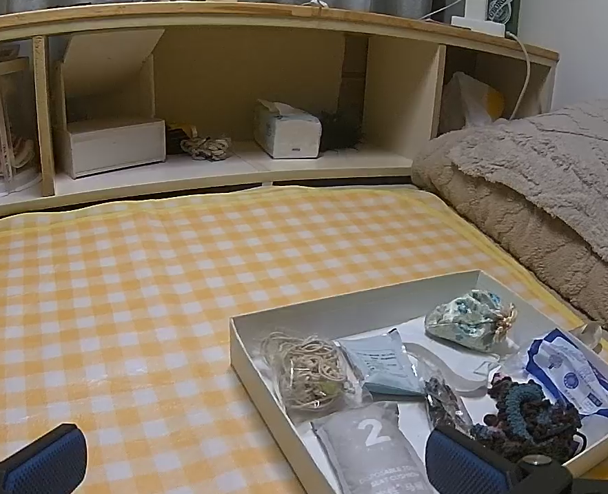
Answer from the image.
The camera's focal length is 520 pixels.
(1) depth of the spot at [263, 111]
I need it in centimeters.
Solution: 99 centimeters
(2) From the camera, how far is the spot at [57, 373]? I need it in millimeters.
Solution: 424 millimeters
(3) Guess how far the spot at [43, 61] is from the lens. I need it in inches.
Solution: 25 inches
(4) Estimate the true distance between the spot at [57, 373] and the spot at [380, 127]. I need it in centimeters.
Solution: 88 centimeters
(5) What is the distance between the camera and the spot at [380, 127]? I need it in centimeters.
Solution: 111 centimeters
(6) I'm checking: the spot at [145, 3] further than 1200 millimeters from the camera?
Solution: no
